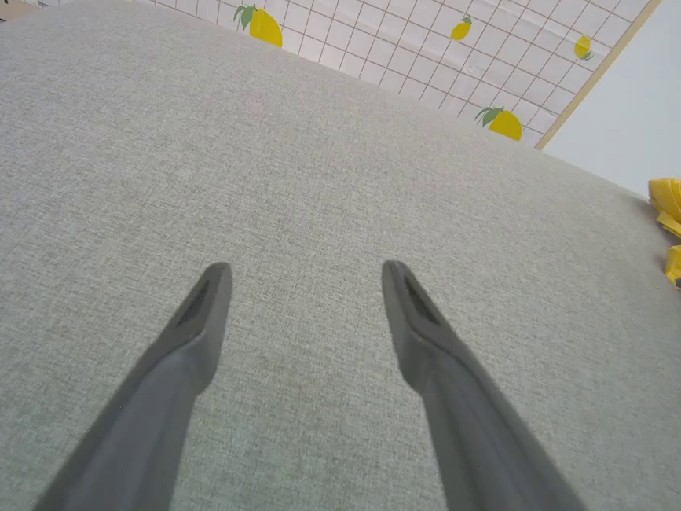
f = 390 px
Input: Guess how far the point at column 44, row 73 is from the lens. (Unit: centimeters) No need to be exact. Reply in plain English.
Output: The estimated depth of the point at column 44, row 73 from the camera is 22 cm.
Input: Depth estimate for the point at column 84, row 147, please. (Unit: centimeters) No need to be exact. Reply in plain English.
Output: Seen from the camera, the point at column 84, row 147 lies at a depth of 18 cm.
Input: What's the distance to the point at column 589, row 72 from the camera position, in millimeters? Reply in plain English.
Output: The point at column 589, row 72 has a depth from the camera of 806 mm.
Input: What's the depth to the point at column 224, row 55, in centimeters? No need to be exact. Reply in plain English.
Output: From the viewpoint of this photo, the point at column 224, row 55 is 31 cm away.
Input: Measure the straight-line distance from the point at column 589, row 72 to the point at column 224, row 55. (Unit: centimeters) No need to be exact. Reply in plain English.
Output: From the point at column 589, row 72 to the point at column 224, row 55 it is 80 cm.
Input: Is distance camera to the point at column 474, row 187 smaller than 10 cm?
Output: No.
